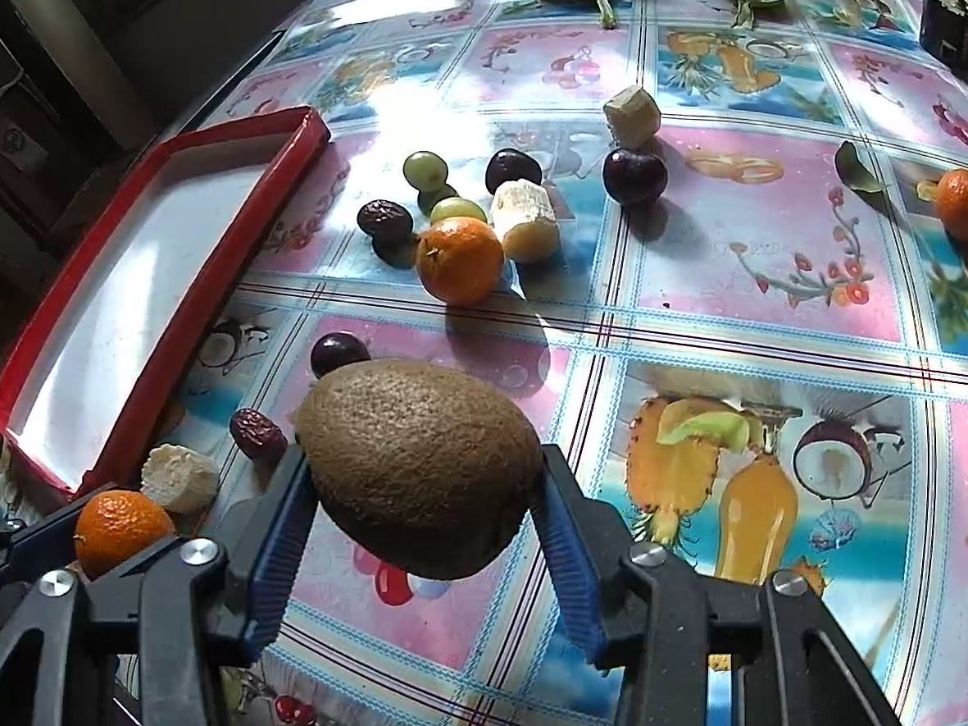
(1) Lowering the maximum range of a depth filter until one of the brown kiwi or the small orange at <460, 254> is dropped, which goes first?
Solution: The small orange
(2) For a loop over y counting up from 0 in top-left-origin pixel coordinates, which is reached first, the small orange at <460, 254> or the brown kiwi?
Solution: The small orange
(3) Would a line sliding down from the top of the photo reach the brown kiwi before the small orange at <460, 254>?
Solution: No
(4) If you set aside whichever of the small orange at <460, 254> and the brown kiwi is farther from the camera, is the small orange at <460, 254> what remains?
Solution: No
